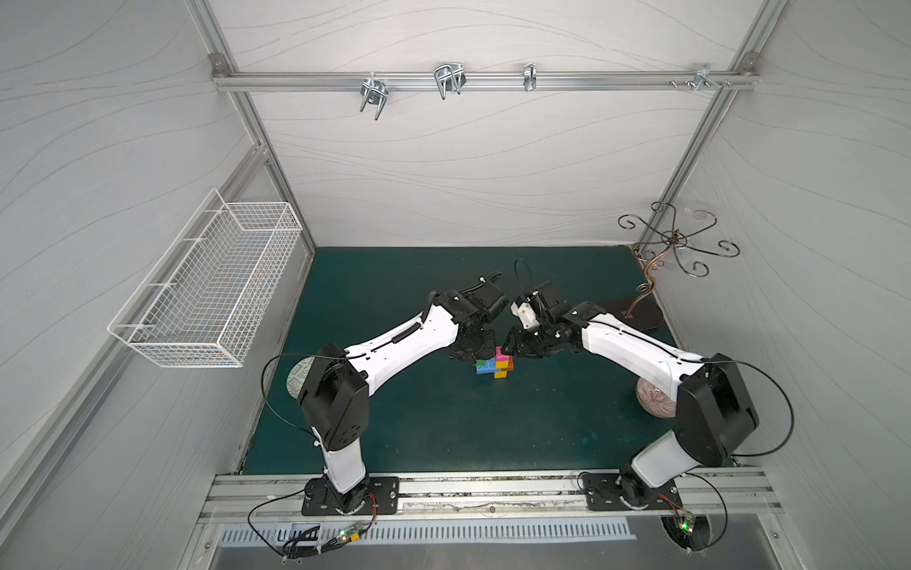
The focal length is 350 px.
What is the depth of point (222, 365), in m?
0.604
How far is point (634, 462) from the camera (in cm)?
64.7
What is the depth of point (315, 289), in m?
1.142
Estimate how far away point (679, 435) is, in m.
0.488
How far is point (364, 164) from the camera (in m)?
1.020
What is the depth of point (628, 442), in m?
0.825
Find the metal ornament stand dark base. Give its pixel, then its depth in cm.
(643, 308), 101.9 cm
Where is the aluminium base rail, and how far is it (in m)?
(240, 492), 0.783 m
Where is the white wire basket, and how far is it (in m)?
(199, 303), 0.691 m
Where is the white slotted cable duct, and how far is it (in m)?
(232, 533), 0.711 m
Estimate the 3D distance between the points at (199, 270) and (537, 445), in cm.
82.5
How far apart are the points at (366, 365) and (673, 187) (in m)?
1.044
